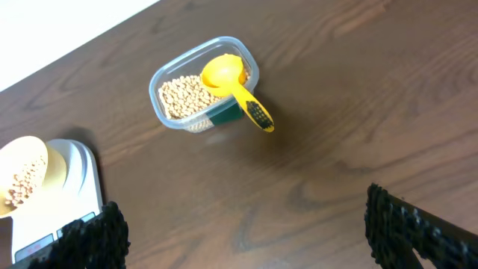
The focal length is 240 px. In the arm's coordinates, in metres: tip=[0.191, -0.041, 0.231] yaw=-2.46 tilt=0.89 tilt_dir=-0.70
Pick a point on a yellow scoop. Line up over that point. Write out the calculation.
Yellow scoop: at (222, 75)
Where the gripper would land: (278, 240)
Offset right in the image: about -0.065 m
Offset up in the image: about 0.226 m
Image right, in the arm's axes = (cos(yaw), sin(yaw)) = (cos(-2.46), sin(-2.46)) = (-0.777, -0.630)
Image up, in the arm's axes = (-sin(yaw), cos(yaw)) = (0.630, -0.777)
Move = offset right * image right + offset up * image up = -0.065 * (-0.777, -0.630) + 0.226 * (0.630, -0.777) = (0.193, -0.135) m
New position = tip + move = (0.191, -0.041) + (0.193, -0.135) = (0.384, -0.176) m
Distance to move = sqrt(0.193^2 + (-0.135)^2) = 0.236 m
Already lined up (within 0.02 m)? 0.236 >= 0.02, so no
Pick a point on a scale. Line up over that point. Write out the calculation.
Scale: at (37, 226)
Where the gripper would land: (278, 240)
Offset right in the image: about -0.366 m
Offset up in the image: about 0.015 m
Image right, in the arm's axes = (cos(yaw), sin(yaw)) = (cos(-2.46), sin(-2.46)) = (-0.777, -0.630)
Image up, in the arm's axes = (-sin(yaw), cos(yaw)) = (0.630, -0.777)
Move = offset right * image right + offset up * image up = -0.366 * (-0.777, -0.630) + 0.015 * (0.630, -0.777) = (0.294, 0.219) m
New position = tip + move = (0.191, -0.041) + (0.294, 0.219) = (0.485, 0.178) m
Distance to move = sqrt(0.294^2 + 0.219^2) = 0.367 m
Already lined up (within 0.02 m)? 0.367 >= 0.02, so no
